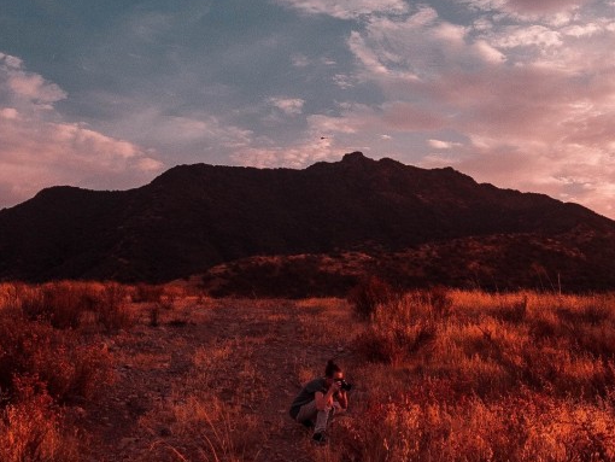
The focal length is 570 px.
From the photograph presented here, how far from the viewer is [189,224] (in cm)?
7321

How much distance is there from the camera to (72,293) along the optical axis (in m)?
14.8

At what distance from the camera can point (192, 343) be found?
1311 centimetres

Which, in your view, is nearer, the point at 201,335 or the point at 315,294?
the point at 201,335

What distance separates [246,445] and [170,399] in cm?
205

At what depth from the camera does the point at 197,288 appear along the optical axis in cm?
3327

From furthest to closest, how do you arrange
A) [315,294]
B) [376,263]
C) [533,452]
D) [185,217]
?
[185,217] → [376,263] → [315,294] → [533,452]

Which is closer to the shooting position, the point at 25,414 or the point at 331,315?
the point at 25,414

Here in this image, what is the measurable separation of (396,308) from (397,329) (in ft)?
10.5

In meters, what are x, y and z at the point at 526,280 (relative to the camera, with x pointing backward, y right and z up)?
(-40.83, 15.70, -3.59)

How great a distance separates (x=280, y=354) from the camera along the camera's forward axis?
1235cm

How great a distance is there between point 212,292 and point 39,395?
1035 inches

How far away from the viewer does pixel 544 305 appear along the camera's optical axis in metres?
16.3

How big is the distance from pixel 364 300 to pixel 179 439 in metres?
10.8

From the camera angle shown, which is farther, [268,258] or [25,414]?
[268,258]

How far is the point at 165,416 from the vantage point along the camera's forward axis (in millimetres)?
7679

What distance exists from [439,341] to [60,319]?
820 centimetres

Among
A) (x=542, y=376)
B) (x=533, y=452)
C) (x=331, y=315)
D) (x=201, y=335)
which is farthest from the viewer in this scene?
(x=331, y=315)

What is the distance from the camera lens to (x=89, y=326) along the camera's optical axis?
44.1 feet

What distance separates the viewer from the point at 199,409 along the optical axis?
7.54 metres

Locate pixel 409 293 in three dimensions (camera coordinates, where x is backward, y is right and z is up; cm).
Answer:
(-1710, 305, -190)

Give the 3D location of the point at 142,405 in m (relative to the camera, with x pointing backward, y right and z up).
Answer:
(-8.25, -2.36, -2.52)

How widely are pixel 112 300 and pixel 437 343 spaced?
7.94m
